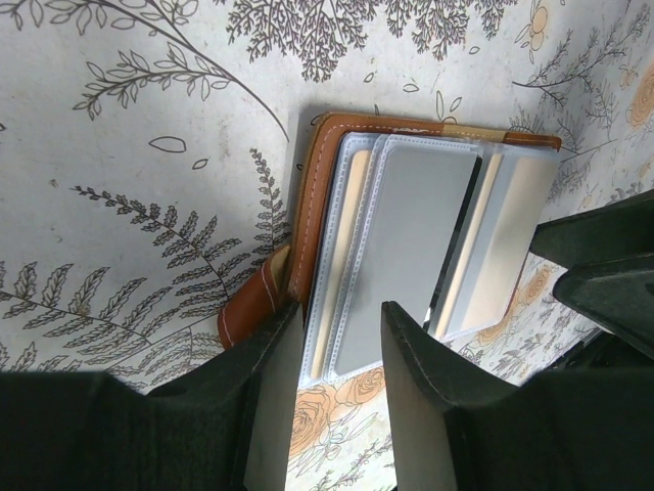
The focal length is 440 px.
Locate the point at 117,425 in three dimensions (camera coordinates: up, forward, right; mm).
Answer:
(-15, 38, -18)

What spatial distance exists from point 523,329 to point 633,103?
0.528 ft

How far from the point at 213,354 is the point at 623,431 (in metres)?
0.128

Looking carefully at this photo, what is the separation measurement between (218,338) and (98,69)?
3.24 inches

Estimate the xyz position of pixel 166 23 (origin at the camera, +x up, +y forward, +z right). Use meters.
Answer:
(0.048, 0.096, -0.035)

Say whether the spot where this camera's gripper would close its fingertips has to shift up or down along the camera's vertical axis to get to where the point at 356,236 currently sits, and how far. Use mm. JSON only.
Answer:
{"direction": "up", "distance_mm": 23}

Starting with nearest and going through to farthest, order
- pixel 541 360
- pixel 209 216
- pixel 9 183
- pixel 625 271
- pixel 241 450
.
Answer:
pixel 241 450 → pixel 9 183 → pixel 209 216 → pixel 625 271 → pixel 541 360

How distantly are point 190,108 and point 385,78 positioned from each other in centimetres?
6.3

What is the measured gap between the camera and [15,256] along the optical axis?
97 millimetres

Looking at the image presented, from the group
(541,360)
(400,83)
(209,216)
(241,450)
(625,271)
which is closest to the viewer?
(241,450)

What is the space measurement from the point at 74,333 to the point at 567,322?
1.213ft

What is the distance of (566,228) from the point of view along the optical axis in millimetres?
214

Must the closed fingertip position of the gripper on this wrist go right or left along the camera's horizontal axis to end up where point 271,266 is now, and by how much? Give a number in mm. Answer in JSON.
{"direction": "left", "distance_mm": 22}

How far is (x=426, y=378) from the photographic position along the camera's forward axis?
0.078 meters

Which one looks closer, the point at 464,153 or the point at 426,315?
the point at 464,153

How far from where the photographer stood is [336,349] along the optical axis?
0.158 meters

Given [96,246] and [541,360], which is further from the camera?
[541,360]

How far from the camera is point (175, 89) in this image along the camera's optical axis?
10.3cm

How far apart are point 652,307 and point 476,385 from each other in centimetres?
14.6

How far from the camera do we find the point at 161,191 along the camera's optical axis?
111 millimetres

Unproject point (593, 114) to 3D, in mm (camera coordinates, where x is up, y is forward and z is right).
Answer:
(72, 234, 147)

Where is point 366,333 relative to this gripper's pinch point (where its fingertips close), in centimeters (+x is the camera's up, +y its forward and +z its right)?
(-1.3, 1.7, 1.0)

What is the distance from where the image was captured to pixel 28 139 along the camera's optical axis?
90 mm

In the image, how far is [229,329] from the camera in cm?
13.5

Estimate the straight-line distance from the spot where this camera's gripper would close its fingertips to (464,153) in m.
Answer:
0.070

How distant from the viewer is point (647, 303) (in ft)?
0.563
